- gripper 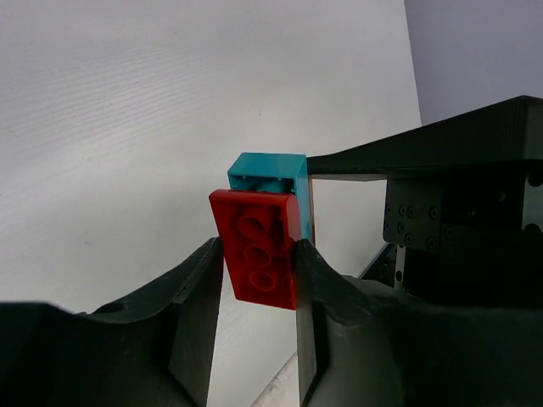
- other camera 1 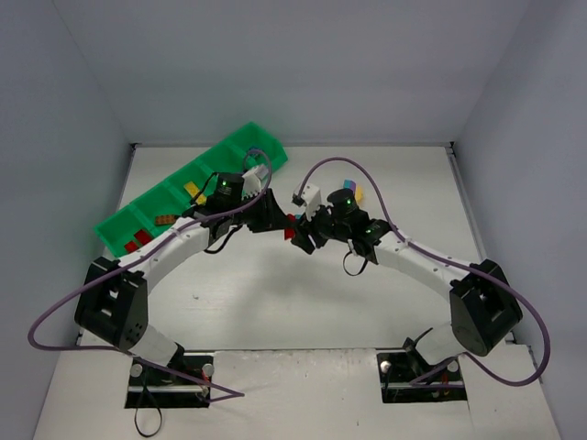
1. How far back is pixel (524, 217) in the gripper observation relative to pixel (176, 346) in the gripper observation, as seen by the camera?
Approximately 4.9 centimeters.
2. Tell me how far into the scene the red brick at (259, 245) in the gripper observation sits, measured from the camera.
Close to 14.0 centimeters.
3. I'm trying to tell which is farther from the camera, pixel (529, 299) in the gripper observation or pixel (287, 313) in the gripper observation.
pixel (287, 313) in the gripper observation
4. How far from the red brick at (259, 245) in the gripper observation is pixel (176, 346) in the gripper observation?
The distance is about 6.8 centimeters.
